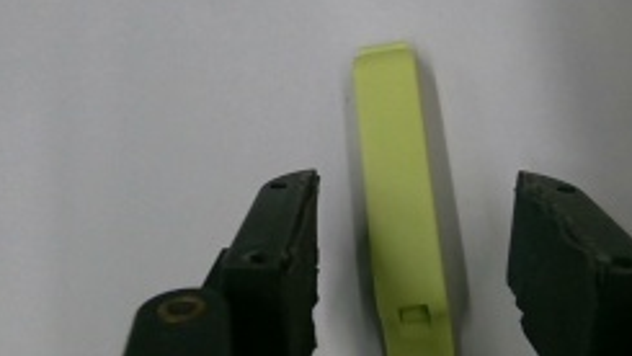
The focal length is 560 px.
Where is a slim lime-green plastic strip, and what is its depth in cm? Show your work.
Position in the image: (401, 212)
Opposite edges: (367, 216), (436, 207)
Size in the image = sqrt((436 - 367)^2 + (216 - 207)^2) = 70 px
Real size ≈ 1.4 cm
Depth = focal length * real size / size in the image = 560 * 1.4 / 70 = 11.2 cm
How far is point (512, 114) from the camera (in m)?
0.121
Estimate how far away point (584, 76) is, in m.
0.121
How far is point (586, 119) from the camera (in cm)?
11.9
